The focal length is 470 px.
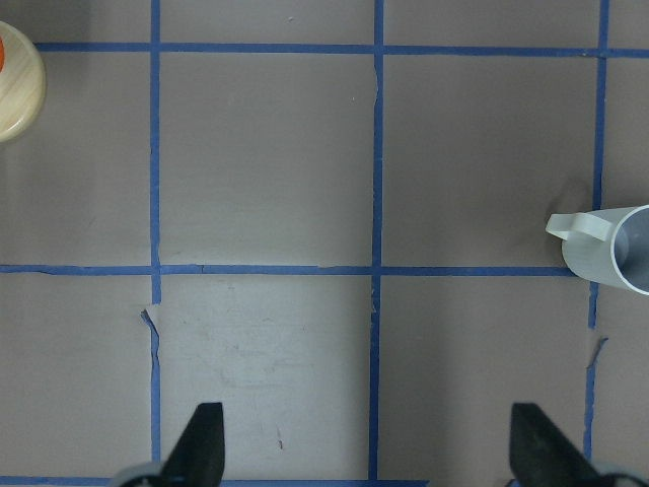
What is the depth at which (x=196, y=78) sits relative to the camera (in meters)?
0.503

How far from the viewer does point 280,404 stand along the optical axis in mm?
519

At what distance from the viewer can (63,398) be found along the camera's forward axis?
1.692 feet

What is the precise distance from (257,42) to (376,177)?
192 millimetres

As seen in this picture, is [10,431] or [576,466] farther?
[10,431]

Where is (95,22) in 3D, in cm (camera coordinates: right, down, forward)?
(-24.6, -23.7, 49.9)

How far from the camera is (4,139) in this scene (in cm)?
48.7

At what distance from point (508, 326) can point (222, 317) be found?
314 mm

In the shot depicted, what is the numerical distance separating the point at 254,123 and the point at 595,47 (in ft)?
1.240

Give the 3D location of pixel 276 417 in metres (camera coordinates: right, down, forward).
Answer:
(-0.056, 0.190, 0.519)

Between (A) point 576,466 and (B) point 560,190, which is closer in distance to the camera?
(A) point 576,466

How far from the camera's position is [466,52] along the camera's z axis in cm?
50.5

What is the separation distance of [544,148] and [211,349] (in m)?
0.423

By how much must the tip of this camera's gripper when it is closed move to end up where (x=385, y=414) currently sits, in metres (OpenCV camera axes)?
(0.052, 0.130, 0.360)

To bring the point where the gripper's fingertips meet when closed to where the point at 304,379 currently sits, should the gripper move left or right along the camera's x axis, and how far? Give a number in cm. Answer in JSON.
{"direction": "left", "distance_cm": 3.7}

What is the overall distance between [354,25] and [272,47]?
9.1cm

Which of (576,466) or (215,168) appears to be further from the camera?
(215,168)

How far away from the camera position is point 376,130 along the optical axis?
0.507 metres

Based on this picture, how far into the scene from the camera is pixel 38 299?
511 mm

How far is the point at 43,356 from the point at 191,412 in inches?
6.81

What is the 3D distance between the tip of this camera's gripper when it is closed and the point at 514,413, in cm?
4.8

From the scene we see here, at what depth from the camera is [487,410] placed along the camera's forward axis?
522 millimetres

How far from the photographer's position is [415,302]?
0.515 meters

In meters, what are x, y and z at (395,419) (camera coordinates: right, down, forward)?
(0.076, 0.193, 0.521)

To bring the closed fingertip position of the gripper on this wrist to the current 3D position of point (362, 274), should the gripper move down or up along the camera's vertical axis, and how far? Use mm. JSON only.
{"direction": "up", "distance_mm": 26}
